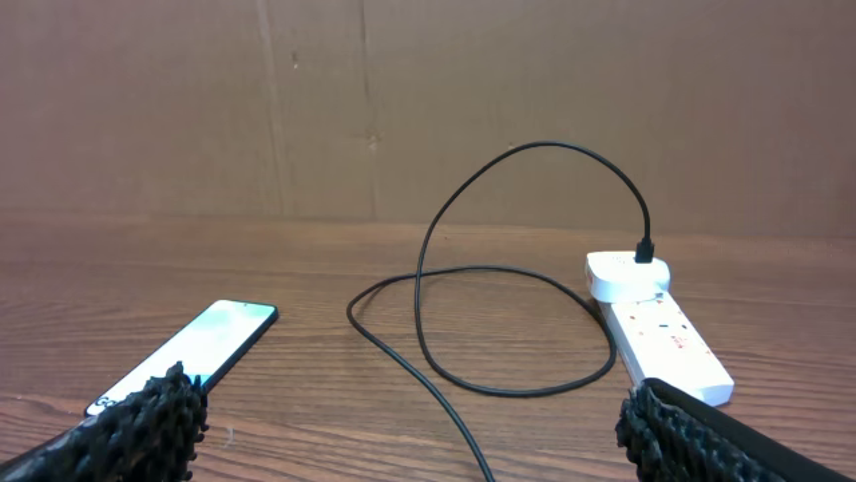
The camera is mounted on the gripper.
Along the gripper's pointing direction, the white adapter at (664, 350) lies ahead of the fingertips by 20.2 centimetres.
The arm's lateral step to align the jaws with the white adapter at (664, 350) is 18.7 centimetres to the right.
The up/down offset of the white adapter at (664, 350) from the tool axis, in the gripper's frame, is 14.9 centimetres down.
